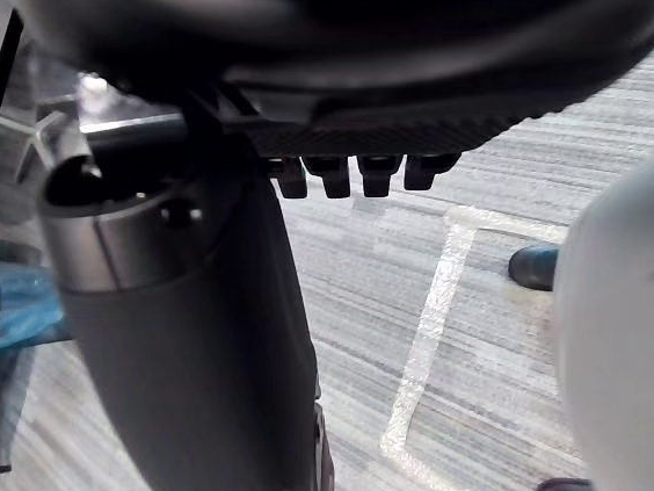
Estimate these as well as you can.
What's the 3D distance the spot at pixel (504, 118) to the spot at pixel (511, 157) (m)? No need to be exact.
My estimate is 0.55 meters.

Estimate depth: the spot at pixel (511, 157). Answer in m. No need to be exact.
Somewhere near 0.54 meters.

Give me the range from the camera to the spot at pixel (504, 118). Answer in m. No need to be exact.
0.06 meters or so.

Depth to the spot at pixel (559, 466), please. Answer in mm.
It's roughly 468 millimeters from the lens.

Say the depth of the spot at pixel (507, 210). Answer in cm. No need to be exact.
About 53 centimeters from the camera.

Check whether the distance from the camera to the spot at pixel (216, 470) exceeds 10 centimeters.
No.

